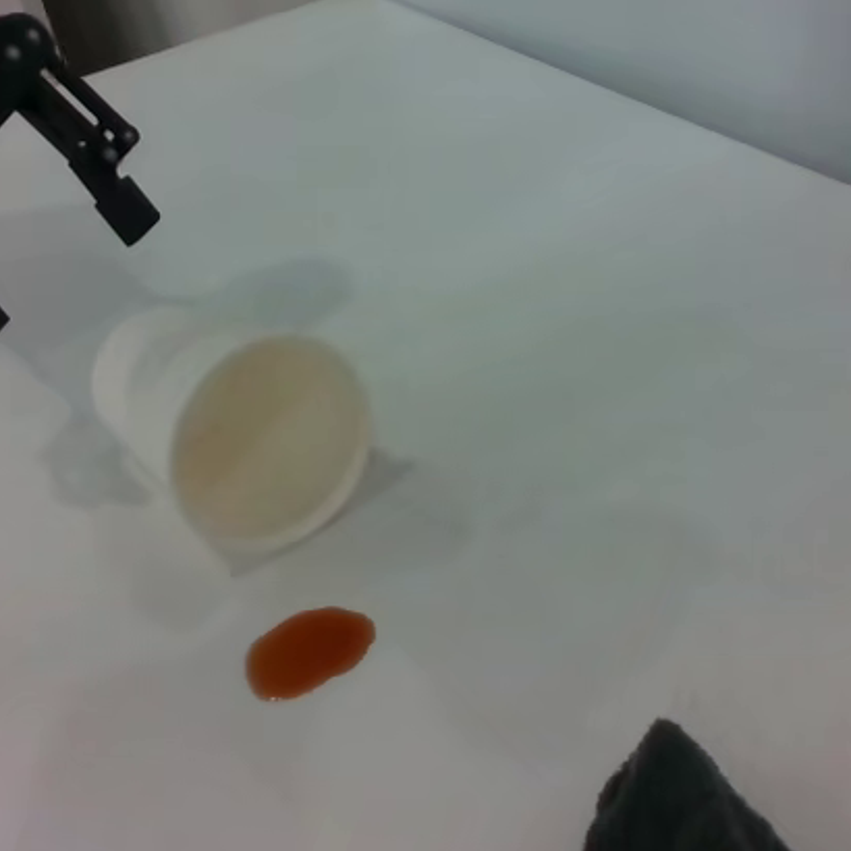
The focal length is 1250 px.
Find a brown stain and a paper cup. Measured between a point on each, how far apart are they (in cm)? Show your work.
Brown stain: pixel (316, 646), depth: about 37.4 cm
Paper cup: pixel (243, 420), depth: about 40.2 cm
Gap across the image: about 7.1 cm
Depth gap = 40.2 - 37.4 = 2.8 cm
Straight-line distance = sqrt(gap across the image^2 + depth gap^2) = sqrt(7.1^2 + 2.8^2) = 7.6 cm
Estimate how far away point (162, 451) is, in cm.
38.4
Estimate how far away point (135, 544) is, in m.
0.423
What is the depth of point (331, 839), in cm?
32.0
